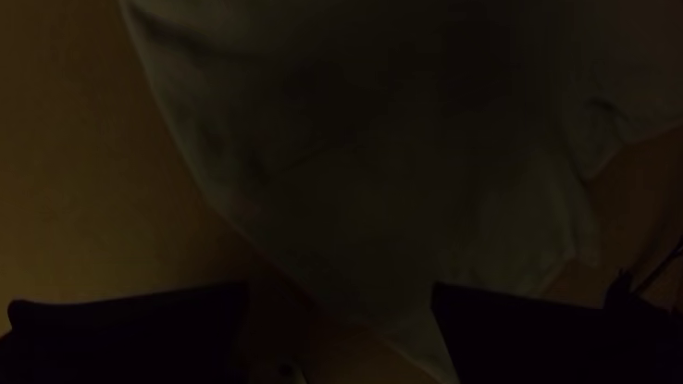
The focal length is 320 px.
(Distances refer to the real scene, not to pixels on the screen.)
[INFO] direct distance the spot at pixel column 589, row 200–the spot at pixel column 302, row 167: 20 cm.
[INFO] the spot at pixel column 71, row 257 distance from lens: 13 cm.
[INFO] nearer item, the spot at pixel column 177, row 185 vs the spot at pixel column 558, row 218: The spot at pixel column 177, row 185.
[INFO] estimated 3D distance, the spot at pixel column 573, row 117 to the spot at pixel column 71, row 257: 31 cm.
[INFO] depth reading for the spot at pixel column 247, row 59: 13 cm.
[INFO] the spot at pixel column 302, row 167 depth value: 14 cm.
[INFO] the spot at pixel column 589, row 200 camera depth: 18 cm.
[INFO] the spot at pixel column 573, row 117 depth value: 16 cm.
